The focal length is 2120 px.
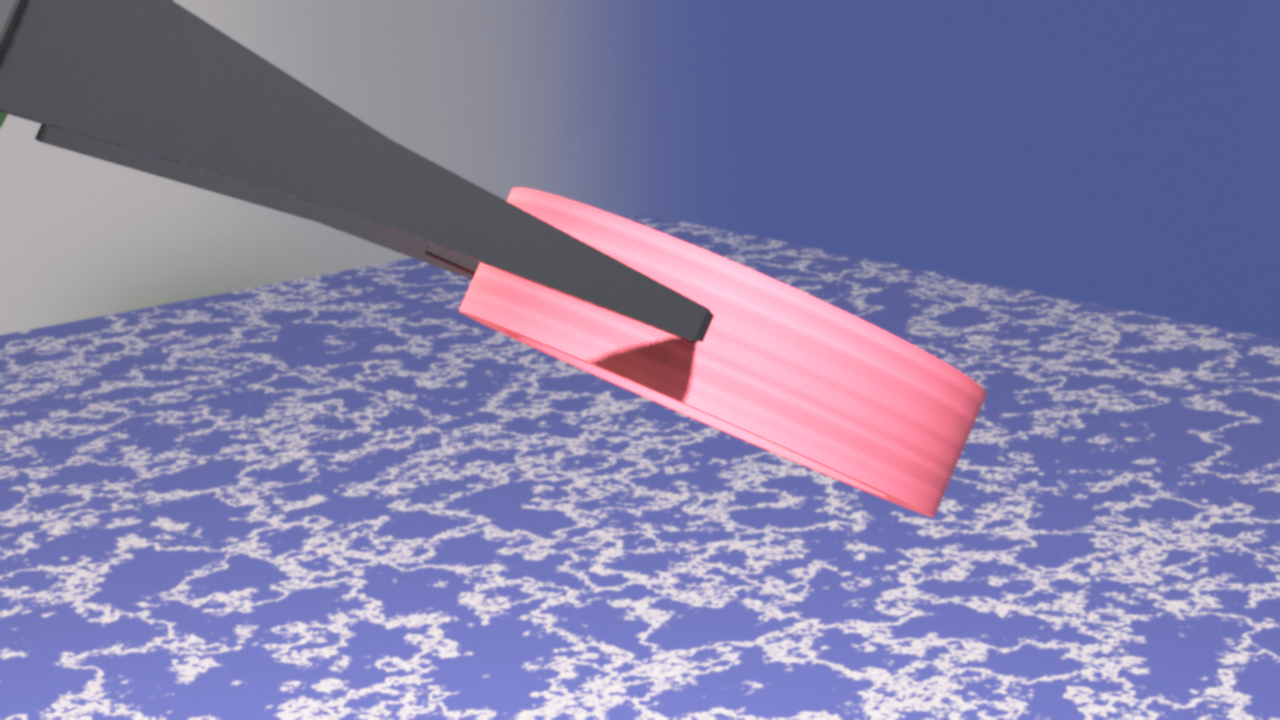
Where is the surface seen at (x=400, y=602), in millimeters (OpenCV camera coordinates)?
(-371, 375, 3277)

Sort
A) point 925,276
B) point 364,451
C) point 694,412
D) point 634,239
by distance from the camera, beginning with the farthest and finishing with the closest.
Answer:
1. point 925,276
2. point 364,451
3. point 694,412
4. point 634,239

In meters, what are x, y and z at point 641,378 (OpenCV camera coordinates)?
(0.000, 0.003, 0.342)

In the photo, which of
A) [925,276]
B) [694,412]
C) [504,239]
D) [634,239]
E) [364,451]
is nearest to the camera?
[504,239]

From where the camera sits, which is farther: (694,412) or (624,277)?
(694,412)

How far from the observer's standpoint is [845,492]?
3704 mm

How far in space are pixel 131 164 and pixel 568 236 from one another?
124 mm

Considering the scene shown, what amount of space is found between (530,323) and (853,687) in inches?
102.23

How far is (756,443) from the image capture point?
42.2cm

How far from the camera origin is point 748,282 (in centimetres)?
34.1

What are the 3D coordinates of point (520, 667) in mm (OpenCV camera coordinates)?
(-170, 437, 3008)

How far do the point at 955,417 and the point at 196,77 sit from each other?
0.140 meters

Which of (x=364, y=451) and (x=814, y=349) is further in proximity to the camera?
(x=364, y=451)

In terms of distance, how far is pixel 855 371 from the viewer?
34.5 centimetres

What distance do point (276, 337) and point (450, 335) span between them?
41.9cm

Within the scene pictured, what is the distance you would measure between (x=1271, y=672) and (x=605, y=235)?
271.2 cm

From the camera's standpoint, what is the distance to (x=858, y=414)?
13.64 inches

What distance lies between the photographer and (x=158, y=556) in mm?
3532

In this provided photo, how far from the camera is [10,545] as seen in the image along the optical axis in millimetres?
3619

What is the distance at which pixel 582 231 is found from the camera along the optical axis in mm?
352

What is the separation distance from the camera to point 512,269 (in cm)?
32.3
